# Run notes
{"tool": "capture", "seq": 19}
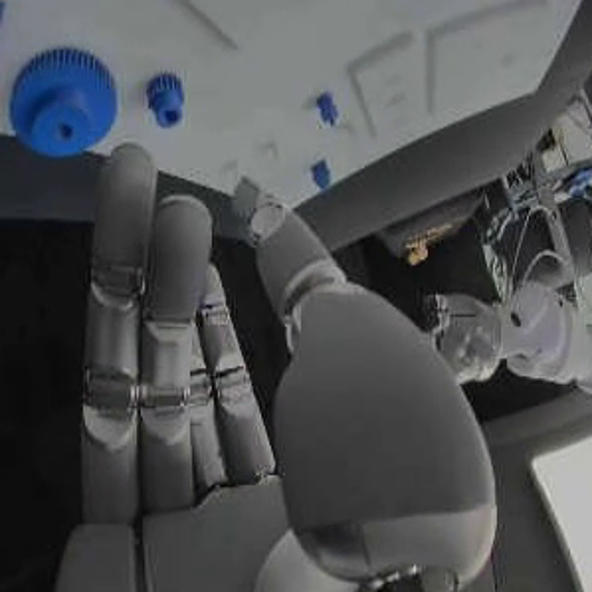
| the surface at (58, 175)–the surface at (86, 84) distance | 9.5 cm |
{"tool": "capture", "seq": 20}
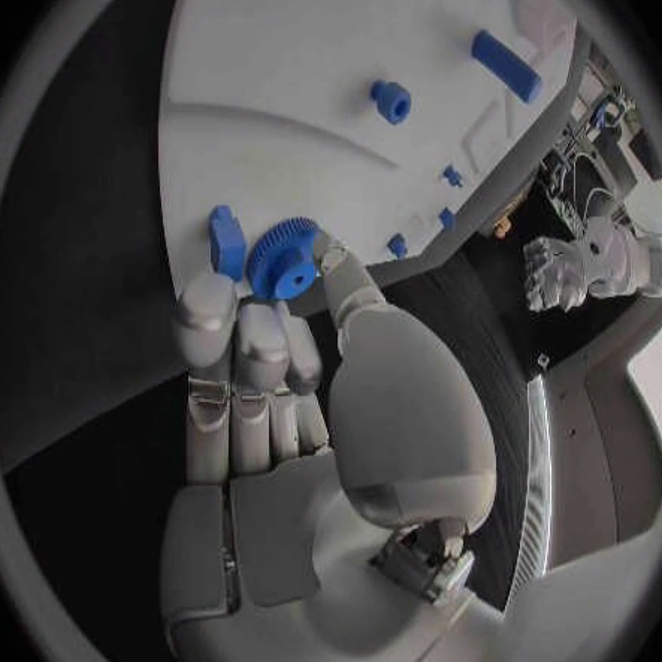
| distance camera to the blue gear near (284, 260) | 12.2 cm |
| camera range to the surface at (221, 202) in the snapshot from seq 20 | 8.3 cm |
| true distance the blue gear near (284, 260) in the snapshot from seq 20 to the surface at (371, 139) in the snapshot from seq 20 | 7.7 cm |
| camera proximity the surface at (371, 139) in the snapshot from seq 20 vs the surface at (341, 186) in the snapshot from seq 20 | The surface at (371, 139) in the snapshot from seq 20 |
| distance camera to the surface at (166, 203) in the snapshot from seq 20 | 6.4 cm |
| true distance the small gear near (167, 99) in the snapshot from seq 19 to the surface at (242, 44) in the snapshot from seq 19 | 5.0 cm |
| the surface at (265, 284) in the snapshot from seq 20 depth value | 13.5 cm |
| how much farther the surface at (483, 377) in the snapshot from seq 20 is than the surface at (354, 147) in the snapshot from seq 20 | 104.2 cm |
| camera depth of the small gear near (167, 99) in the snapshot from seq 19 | 12.3 cm |
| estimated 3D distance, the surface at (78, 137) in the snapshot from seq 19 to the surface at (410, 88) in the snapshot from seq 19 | 24.6 cm |
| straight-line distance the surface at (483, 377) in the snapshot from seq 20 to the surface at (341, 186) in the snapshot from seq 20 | 149.9 cm |
